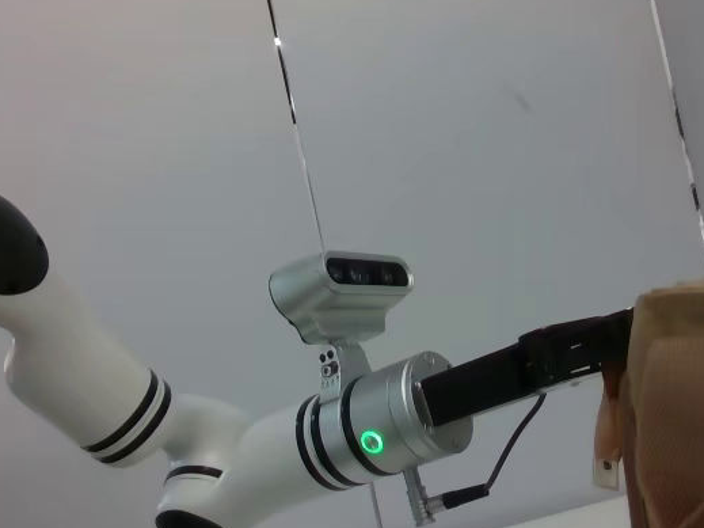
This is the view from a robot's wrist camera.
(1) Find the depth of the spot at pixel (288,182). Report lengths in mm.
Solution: 823 mm
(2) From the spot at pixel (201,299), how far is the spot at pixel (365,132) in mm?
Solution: 234 mm
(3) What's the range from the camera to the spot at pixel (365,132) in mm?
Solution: 836 mm
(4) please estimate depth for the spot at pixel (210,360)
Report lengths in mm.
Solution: 805 mm
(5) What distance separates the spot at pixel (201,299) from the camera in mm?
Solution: 808 mm
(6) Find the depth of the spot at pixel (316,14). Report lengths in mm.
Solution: 836 mm
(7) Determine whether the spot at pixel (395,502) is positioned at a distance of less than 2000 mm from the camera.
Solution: Yes
